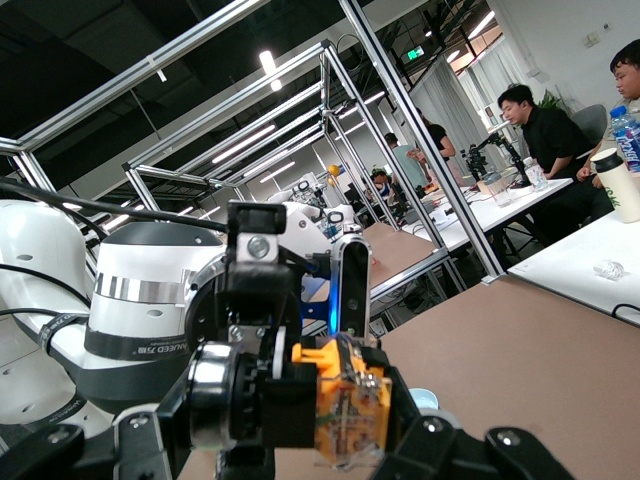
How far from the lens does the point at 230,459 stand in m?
0.159

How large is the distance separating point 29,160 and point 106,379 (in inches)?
58.72

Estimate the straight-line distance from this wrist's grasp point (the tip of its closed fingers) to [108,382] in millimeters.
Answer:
196

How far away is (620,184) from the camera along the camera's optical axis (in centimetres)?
112.4

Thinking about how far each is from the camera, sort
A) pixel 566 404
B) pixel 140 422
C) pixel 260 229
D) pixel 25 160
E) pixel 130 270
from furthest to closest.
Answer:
pixel 25 160 > pixel 566 404 > pixel 130 270 > pixel 260 229 > pixel 140 422

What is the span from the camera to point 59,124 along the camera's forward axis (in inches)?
52.51

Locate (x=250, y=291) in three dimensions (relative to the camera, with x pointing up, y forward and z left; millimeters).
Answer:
(-20, 152, 28)

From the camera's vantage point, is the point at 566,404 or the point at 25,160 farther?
the point at 25,160

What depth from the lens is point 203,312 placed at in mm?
231

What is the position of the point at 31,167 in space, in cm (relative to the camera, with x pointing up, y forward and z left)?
(27.1, 139.8, 106.2)

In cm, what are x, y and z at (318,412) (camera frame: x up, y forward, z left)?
(-5.5, 12.3, 0.1)

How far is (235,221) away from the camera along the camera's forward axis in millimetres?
161

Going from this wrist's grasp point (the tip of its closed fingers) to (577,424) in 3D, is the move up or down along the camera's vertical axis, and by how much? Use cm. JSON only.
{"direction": "down", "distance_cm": 23.1}

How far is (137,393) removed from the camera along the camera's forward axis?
0.284 metres

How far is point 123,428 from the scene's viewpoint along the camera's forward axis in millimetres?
108

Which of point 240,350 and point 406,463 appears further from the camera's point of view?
point 240,350

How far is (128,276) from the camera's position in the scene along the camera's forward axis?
296 millimetres

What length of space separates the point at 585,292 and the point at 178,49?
1455mm

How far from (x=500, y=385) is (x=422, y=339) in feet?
1.248

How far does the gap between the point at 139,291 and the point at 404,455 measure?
255 mm

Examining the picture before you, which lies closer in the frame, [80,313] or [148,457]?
[148,457]

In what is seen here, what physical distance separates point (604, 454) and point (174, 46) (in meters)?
1.564

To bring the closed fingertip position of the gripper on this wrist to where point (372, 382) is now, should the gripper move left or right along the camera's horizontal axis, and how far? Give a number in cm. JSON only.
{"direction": "right", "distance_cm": 2.7}

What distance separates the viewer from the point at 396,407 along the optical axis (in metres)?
0.127

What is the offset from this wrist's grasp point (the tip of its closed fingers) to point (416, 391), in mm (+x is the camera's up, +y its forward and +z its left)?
(-293, 743, -232)

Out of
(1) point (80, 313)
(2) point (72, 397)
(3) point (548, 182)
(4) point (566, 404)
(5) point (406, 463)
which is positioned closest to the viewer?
(5) point (406, 463)

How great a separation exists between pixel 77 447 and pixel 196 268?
0.674ft
